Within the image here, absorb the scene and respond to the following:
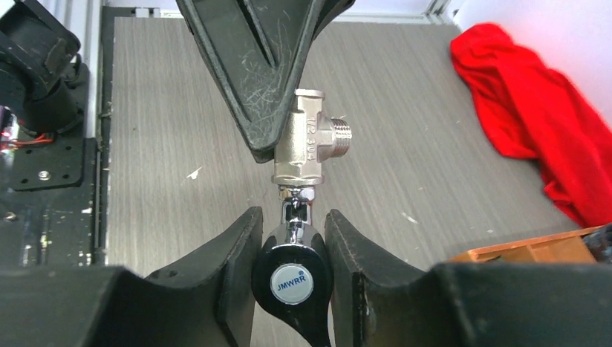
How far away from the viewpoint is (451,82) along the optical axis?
61.8 cm

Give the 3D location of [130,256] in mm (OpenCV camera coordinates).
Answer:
(-190, 90, 340)

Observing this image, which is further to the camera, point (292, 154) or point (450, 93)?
point (450, 93)

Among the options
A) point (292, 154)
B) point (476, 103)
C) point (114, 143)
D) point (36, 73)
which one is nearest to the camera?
point (292, 154)

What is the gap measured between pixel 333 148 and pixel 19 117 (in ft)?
1.287

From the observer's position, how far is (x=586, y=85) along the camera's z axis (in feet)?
1.715

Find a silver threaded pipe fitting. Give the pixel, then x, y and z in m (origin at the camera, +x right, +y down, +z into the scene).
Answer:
(302, 146), at (-0.001, -0.011, 0.135)

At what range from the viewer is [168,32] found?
53.1 cm

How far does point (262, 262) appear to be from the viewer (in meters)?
0.113

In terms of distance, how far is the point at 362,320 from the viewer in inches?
2.69

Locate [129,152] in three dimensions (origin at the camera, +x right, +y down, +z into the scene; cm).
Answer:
(-22.5, -2.7, 40.3)

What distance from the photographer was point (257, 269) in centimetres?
11.3

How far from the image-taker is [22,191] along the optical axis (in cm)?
34.5

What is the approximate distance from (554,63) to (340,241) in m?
0.657

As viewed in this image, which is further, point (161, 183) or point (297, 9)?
point (161, 183)

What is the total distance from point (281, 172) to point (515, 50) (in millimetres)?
621

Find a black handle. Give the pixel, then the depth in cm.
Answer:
[292, 279], 11.0 cm

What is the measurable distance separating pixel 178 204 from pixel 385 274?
353 millimetres

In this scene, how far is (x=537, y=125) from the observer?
51.7cm

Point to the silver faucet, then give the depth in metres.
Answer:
[293,218], 0.129 metres
